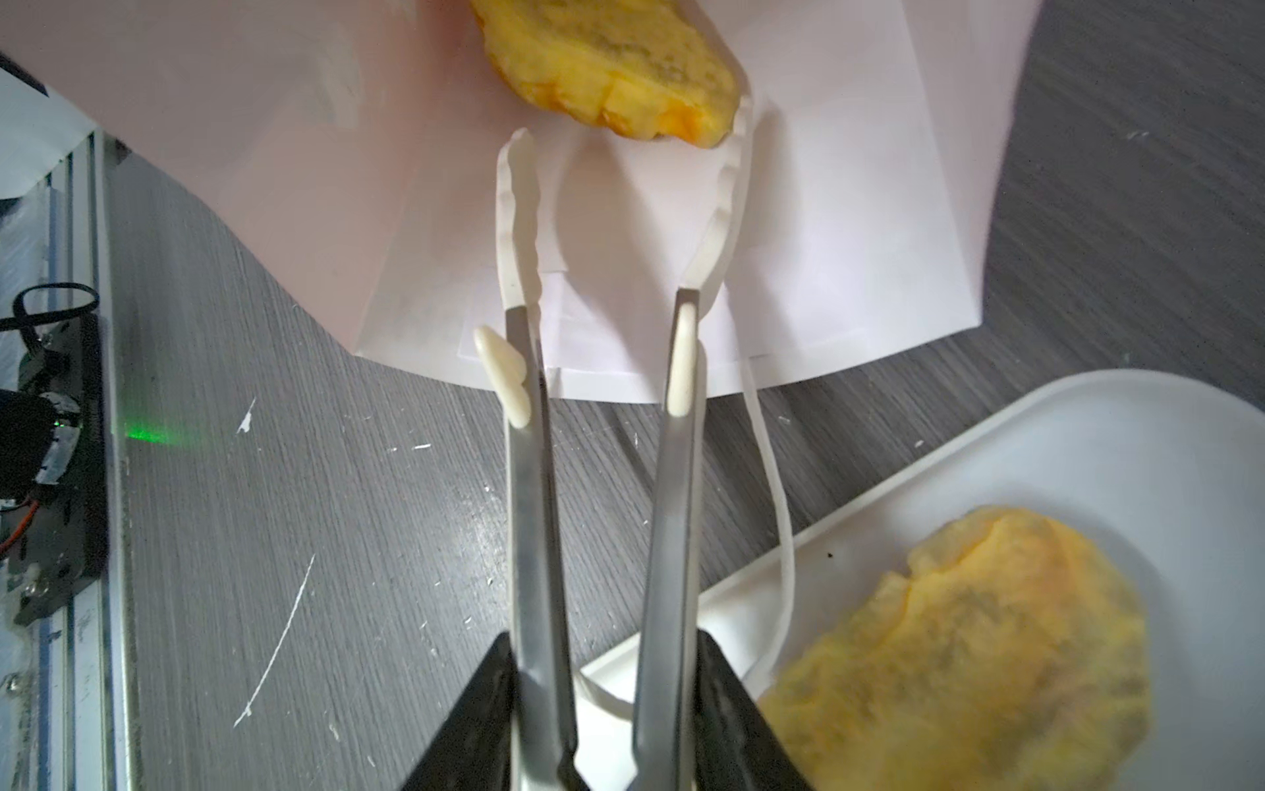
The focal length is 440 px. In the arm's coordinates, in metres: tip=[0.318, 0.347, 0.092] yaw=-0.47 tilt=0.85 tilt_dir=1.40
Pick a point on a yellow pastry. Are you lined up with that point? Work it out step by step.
Yellow pastry: at (608, 61)
Spot straight below the gripper: (666, 615)
Error right in the picture ≈ 0.001 m
Error up in the picture ≈ 0.180 m
Picture right, in the arm's axes = (cos(yaw), sin(yaw)) = (cos(-0.47), sin(-0.47)) = (0.892, -0.453)
Picture up, in the arm's axes = (-sin(yaw), cos(yaw)) = (0.453, 0.892)
Move = error right * picture right + error up * picture up = 0.001 * (0.892, -0.453) + 0.180 * (0.453, 0.892) = (0.082, 0.160) m
Goal = tip + move = (0.318, 0.347) + (0.082, 0.160) = (0.400, 0.507) m
Distance to move = sqrt(0.082^2 + 0.160^2) = 0.180 m
Lined up (within 0.02 m)? 0.180 >= 0.02, so no
